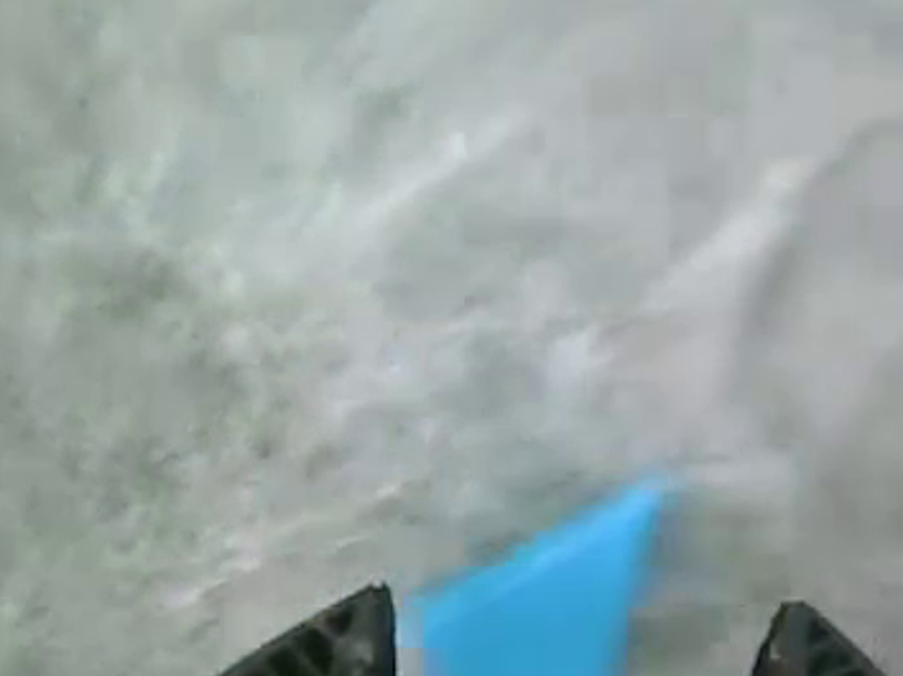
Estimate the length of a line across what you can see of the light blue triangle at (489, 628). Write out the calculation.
Physical size ≈ 2.8 cm
Endpoints: (413, 605), (622, 669)
Apparent size = √((622 − 413)² + (669 − 605)²) = 219 px
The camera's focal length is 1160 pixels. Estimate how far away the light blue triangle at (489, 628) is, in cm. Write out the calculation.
Distance = focal length × physical size ÷ apparent size = 1160 × 2.8 ÷ 219 = 14.8 cm
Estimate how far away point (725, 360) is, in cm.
13.6
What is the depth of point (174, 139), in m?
0.131
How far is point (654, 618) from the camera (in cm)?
14.4
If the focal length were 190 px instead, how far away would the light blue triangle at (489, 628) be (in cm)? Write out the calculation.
Distance = focal length × physical size ÷ apparent size = 190 × 2.8 ÷ 219 = 2.4 cm
